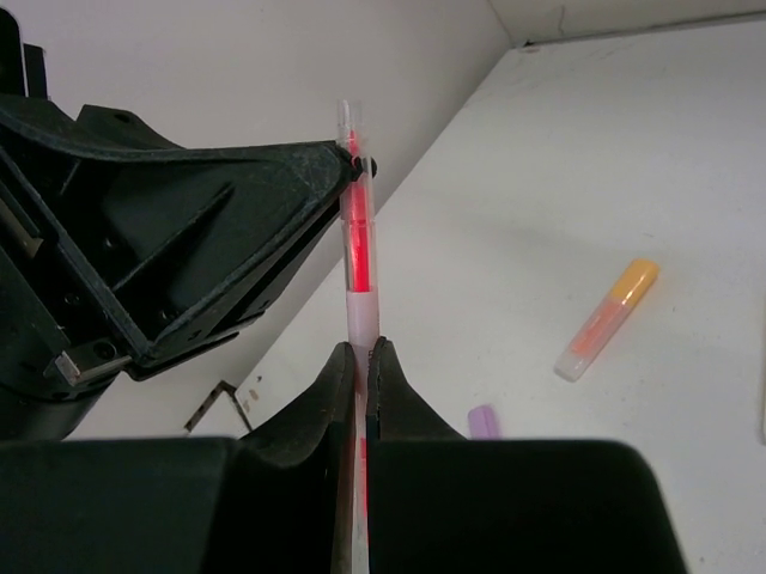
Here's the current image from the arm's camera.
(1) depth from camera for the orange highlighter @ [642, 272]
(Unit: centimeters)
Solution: Looks like 38.9 cm.
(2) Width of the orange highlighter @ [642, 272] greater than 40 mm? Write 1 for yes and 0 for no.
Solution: 0
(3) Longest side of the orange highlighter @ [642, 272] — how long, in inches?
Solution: About 4.8 in, I think.
